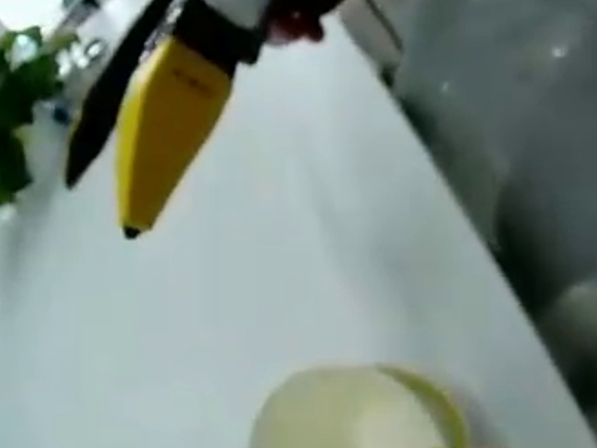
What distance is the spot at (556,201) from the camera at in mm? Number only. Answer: 209
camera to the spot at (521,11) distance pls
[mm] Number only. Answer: 196
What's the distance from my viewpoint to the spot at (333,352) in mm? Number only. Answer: 250
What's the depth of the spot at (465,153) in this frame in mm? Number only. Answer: 277
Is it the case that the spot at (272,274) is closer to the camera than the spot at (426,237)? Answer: no
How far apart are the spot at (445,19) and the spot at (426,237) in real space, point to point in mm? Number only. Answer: 173
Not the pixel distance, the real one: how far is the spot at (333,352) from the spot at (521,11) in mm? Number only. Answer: 259
